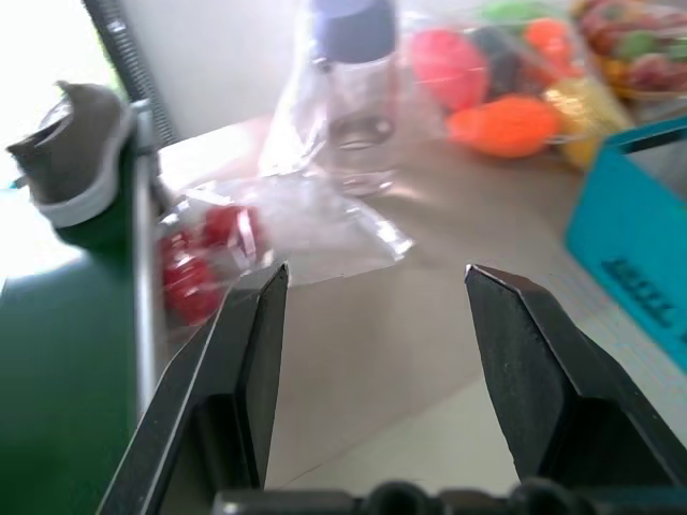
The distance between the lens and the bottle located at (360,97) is 321 millimeters.
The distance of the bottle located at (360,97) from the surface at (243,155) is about 160 millimeters.
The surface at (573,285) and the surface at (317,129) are 234 millimeters apart.
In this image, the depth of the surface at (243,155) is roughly 431 millimeters.
